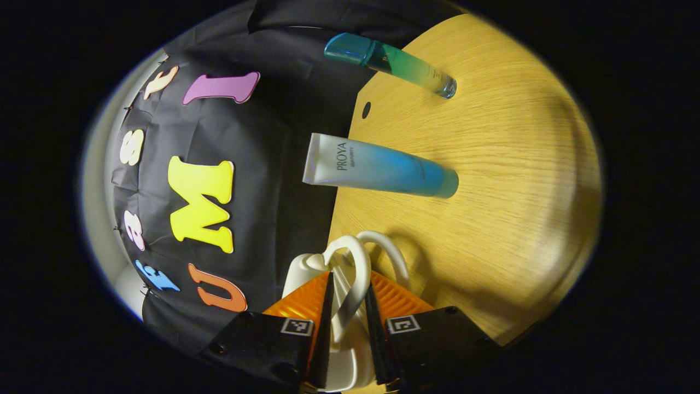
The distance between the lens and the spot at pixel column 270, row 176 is 0.480 m.
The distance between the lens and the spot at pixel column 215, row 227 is 0.458 m.
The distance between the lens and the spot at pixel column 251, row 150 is 0.450 m.
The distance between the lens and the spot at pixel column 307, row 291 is 0.099 m.
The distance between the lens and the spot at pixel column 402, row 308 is 0.078 m.
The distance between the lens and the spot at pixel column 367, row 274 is 0.114 m.
